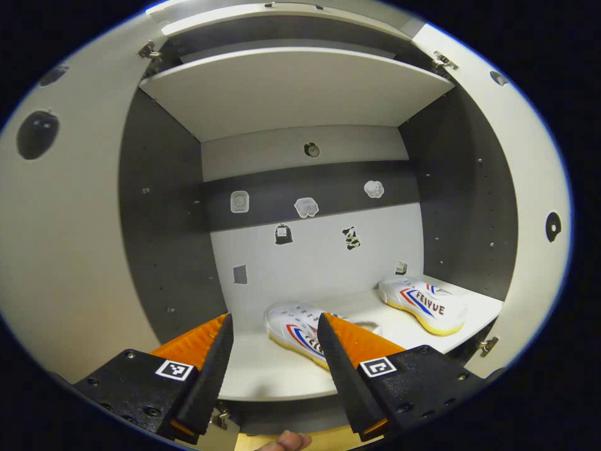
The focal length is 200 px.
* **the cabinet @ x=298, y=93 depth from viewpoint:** 27.4 centimeters
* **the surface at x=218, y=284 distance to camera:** 37.1 centimeters
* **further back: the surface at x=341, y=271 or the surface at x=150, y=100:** The surface at x=341, y=271
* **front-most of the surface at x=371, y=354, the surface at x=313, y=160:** The surface at x=371, y=354
